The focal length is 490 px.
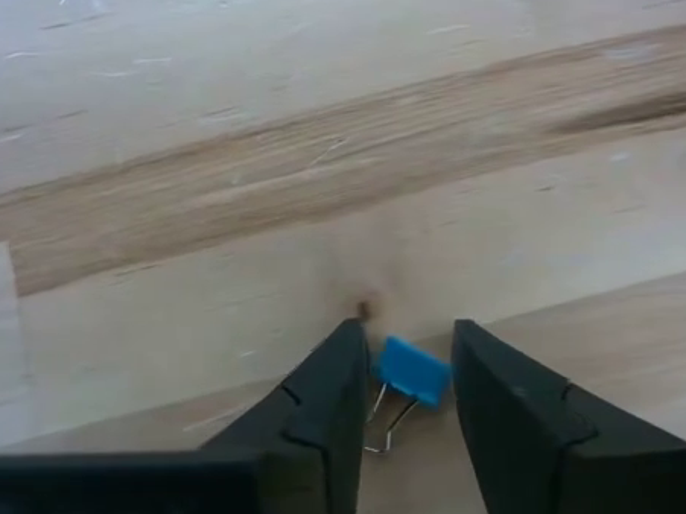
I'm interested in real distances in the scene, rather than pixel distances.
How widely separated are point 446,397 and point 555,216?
4.8cm

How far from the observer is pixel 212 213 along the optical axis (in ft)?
0.370

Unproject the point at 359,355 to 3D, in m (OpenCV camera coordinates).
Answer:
(0.003, 0.017, 0.087)

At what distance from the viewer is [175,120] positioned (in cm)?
11.5

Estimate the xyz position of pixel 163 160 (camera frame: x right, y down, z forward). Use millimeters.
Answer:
(-40, -22, 114)

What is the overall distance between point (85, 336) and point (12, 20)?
7.5 cm

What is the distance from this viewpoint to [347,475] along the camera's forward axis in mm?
73

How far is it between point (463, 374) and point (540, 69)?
0.074 m

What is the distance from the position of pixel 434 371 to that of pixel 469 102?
0.204ft

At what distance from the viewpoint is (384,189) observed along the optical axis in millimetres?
113

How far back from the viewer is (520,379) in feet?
0.251

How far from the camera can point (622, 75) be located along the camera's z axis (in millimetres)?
114

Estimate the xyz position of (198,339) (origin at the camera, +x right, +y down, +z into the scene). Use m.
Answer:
(-0.031, 0.018, 0.110)

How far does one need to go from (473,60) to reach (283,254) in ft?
0.210

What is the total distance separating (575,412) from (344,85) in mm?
85

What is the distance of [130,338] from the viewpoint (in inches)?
4.36

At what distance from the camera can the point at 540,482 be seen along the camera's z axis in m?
0.066

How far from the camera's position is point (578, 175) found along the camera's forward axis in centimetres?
11.2
